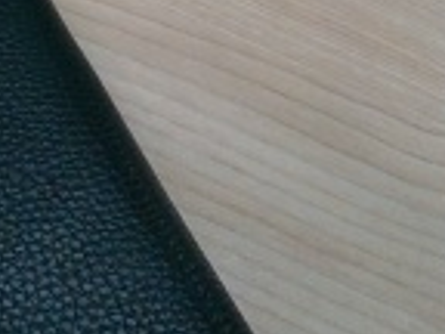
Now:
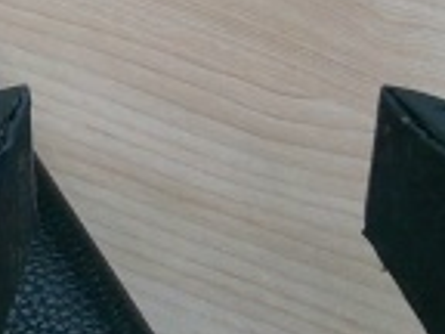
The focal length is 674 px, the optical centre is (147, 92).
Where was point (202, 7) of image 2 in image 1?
[334, 24]
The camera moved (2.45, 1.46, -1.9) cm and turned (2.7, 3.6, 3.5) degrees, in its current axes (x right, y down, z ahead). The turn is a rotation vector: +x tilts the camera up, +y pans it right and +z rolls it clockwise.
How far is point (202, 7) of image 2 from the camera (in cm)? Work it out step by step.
Match in image 1: (334, 24)
Lens distortion: small
Corrected for the turn = (334, 24) rotated by (-2.7, -3.6, -3.5) degrees = (285, 47)
Parallax in x = 285 − 202 = 83 px
Pixels from centre = 285 − 147 = 138 px
Depth = (focal length × move right − pixels from centre × move ahead) / parallax = (674 × 2.45 − 138 × (-1.9)) / 83 = (1651.3 − (-262.2)) / 83 = 1913.5 / 83 = 23.1 cm
